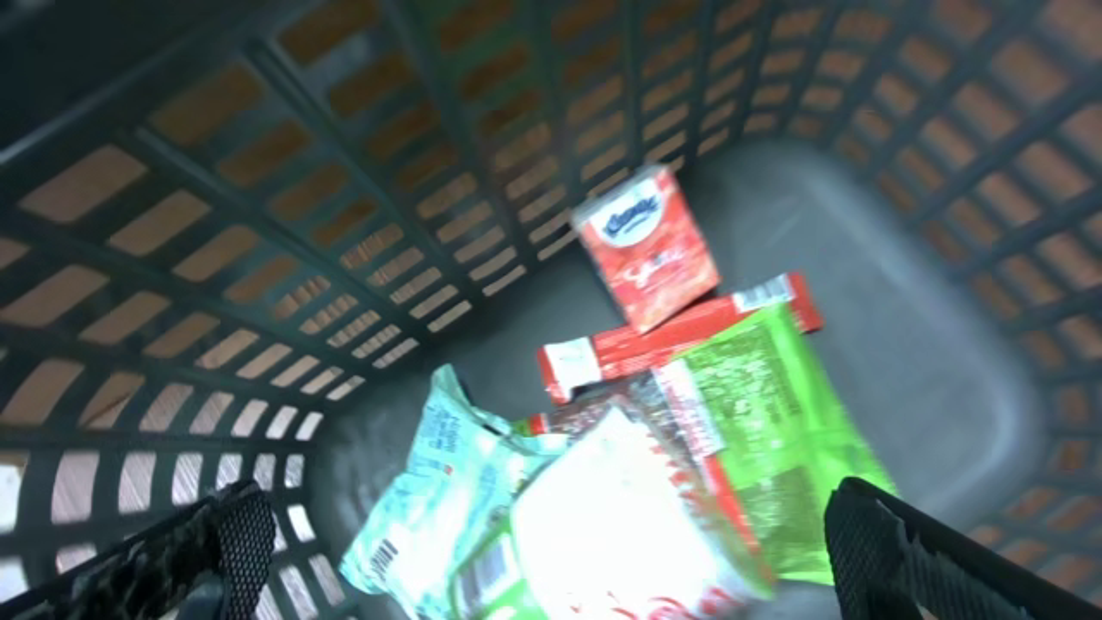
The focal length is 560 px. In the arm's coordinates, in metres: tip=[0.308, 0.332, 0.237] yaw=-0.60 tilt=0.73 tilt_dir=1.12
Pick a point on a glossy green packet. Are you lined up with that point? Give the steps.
Glossy green packet: pixel (794, 446)
Where the gripper would land, going straight down: (603, 479)
Gap right in the image ≈ 0.092 m
Gap up in the image ≈ 0.016 m
Image right, in the arm's axes = (cos(yaw), sin(yaw)) = (cos(-0.60), sin(-0.60)) = (0.825, -0.565)
Image up, in the arm's axes = (-sin(yaw), cos(yaw)) = (0.565, 0.825)
Move = gap right * image right + gap up * image up = 0.092 * (0.825, -0.565) + 0.016 * (0.565, 0.825) = (0.085, -0.039) m
Goal = tip + move = (0.308, 0.332) + (0.085, -0.039) = (0.393, 0.293) m
Length of the move = sqrt(0.085^2 + (-0.039)^2) = 0.094 m
Lined up (within 0.02 m)? 0.094 >= 0.02, so no
